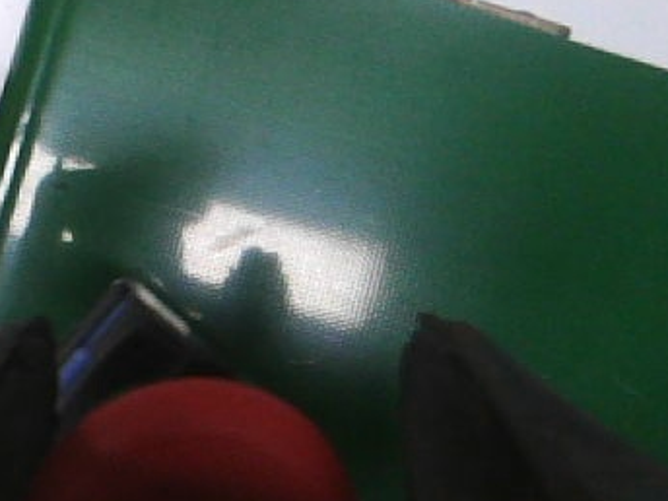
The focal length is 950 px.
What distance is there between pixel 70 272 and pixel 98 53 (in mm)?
44

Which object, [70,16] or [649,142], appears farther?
[649,142]

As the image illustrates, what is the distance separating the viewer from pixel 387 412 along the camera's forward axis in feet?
0.66

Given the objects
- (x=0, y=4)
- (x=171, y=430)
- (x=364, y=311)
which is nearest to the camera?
(x=171, y=430)

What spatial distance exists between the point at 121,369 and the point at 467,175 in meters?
0.08

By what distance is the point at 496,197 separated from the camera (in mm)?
204

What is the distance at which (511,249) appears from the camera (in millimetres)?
205

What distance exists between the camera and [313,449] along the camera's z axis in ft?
0.37

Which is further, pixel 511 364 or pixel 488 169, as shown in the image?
pixel 488 169

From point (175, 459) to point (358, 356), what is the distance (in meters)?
0.09

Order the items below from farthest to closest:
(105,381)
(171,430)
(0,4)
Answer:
(0,4)
(105,381)
(171,430)

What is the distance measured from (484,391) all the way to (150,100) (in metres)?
0.11

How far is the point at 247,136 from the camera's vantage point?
19.3cm

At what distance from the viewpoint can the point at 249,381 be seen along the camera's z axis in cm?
19.5

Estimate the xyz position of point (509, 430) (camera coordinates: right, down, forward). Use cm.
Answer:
(1.7, 1.7, 9.8)

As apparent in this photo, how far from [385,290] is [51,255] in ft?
0.23

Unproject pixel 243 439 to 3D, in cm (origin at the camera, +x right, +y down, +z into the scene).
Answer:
(-1.0, 2.2, 11.1)

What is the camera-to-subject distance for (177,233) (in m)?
0.19

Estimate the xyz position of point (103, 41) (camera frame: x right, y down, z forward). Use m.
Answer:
(-0.046, -0.042, 0.185)

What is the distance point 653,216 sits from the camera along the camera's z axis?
0.691 ft

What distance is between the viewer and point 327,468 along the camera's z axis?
11.3cm

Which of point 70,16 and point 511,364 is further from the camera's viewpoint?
point 70,16
